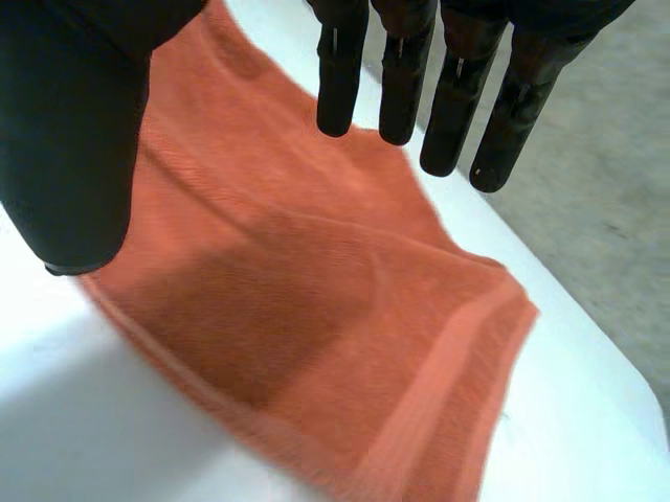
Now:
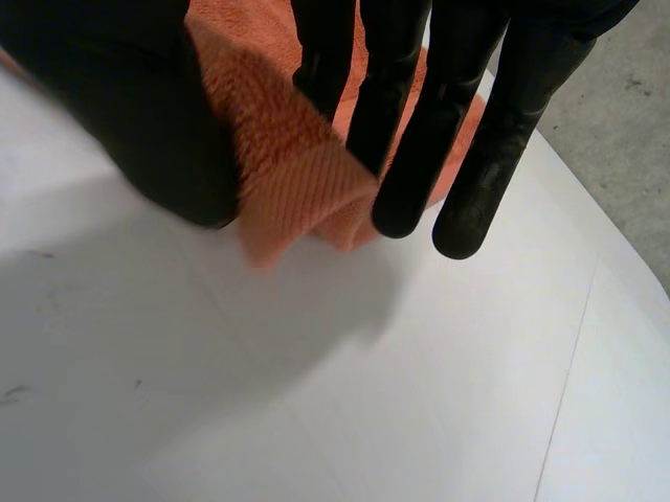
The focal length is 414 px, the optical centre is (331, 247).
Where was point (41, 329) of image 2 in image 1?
out of view
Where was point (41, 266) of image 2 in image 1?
out of view
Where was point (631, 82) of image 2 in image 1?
[609, 227]
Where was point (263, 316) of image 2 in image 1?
out of view
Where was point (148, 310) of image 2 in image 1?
out of view
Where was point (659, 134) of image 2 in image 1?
[635, 268]
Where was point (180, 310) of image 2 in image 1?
out of view
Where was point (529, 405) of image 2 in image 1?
out of view
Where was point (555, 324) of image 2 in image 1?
[583, 481]
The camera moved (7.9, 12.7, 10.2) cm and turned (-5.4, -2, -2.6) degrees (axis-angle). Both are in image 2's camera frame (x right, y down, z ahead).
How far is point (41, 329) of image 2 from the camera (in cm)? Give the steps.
Match in image 1: out of view, so can't triangulate
Depth by eye ≈ 9.4 cm
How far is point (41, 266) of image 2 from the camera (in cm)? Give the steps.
Match in image 1: out of view, so can't triangulate
Depth by eye ≈ 10.1 cm
